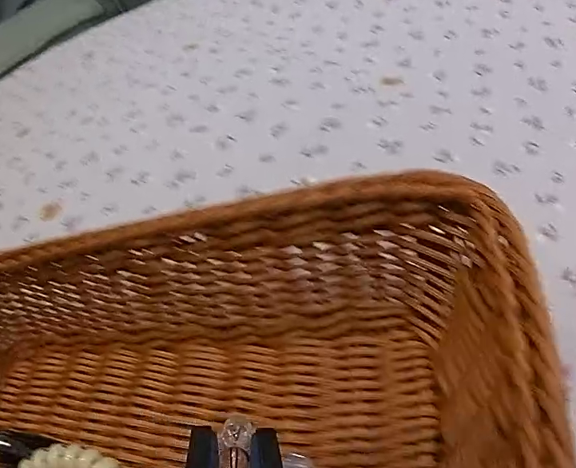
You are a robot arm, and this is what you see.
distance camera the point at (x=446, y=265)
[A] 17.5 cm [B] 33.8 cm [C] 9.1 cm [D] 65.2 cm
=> A
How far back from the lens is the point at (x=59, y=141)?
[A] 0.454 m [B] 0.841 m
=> A
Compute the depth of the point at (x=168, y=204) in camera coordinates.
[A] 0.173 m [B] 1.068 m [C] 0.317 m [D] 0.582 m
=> C
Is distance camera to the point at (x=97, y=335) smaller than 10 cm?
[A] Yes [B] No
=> B
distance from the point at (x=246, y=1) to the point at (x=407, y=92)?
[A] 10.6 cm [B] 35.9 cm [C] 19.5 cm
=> B
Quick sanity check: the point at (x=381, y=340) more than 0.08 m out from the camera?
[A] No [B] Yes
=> B
